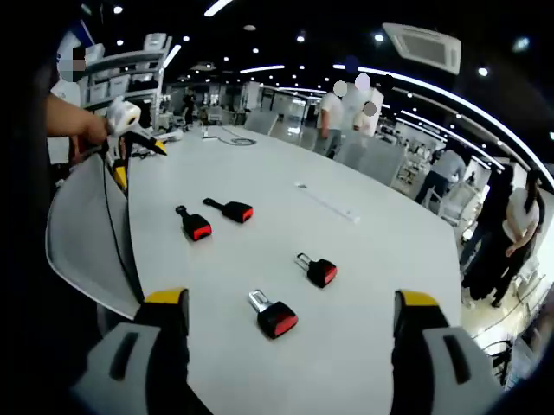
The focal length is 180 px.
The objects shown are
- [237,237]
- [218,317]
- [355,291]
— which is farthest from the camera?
[237,237]

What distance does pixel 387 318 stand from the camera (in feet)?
0.893

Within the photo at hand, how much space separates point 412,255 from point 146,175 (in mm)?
979

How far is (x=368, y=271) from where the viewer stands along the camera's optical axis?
37.0 cm

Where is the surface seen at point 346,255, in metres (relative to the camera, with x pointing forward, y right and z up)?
(0.406, 0.151, -0.103)

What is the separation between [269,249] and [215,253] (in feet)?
0.379

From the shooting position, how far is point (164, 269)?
29.4 cm

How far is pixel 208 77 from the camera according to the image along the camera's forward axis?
4319 mm

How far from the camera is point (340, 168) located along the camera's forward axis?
92.2 cm

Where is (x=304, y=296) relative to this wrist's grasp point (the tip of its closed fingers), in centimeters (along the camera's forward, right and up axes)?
(18.0, 3.5, -9.2)

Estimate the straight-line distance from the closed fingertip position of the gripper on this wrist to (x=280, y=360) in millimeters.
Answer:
176

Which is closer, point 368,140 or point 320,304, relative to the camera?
point 320,304

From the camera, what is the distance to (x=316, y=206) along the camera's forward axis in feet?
1.855

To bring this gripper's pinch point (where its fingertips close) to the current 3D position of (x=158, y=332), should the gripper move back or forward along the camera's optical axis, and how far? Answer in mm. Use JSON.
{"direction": "back", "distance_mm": 66}

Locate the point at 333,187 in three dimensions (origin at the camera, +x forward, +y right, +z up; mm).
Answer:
(702, 202, 98)

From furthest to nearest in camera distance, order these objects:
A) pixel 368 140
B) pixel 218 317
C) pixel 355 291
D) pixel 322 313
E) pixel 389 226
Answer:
pixel 368 140, pixel 389 226, pixel 355 291, pixel 322 313, pixel 218 317

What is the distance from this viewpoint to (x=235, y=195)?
548mm

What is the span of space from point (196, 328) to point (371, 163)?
47.55 inches

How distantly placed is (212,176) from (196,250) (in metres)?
0.359

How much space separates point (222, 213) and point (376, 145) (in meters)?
1.079

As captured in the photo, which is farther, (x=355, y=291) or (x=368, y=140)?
(x=368, y=140)

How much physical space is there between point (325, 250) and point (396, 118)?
584.6 centimetres

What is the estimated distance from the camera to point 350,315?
0.919 feet

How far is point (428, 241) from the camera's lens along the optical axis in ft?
1.630

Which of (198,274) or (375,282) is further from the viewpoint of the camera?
(375,282)

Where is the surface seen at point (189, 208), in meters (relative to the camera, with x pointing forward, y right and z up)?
(0.461, -0.258, 0.009)

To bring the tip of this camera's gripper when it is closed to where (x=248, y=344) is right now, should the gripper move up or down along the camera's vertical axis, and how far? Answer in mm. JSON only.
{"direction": "down", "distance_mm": 137}
